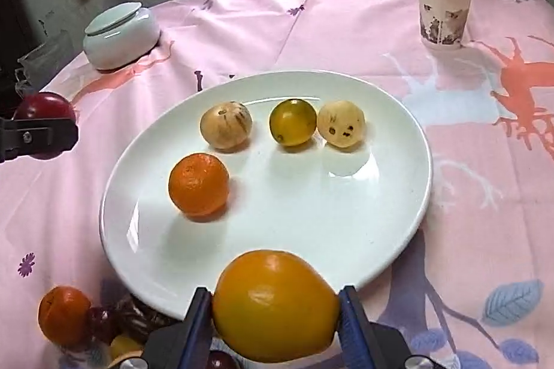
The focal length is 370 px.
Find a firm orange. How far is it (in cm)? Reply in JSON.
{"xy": [275, 305], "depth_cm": 10.3}
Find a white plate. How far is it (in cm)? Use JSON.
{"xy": [342, 226], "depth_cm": 25.2}
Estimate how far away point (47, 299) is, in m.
0.22
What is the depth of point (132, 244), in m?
0.27
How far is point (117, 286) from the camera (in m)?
0.26
